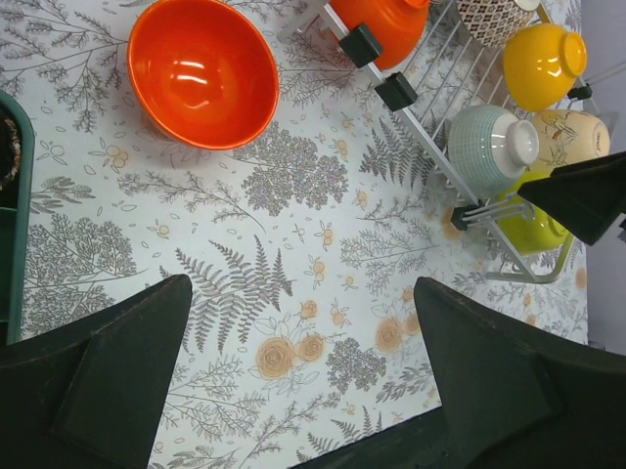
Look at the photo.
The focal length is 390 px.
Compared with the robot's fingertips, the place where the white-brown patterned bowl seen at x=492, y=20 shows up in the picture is higher.
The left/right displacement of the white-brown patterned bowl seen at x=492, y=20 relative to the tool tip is 21.1 cm to the right.
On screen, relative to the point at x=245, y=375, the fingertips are higher.
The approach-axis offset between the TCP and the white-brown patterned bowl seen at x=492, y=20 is 38.4 cm.
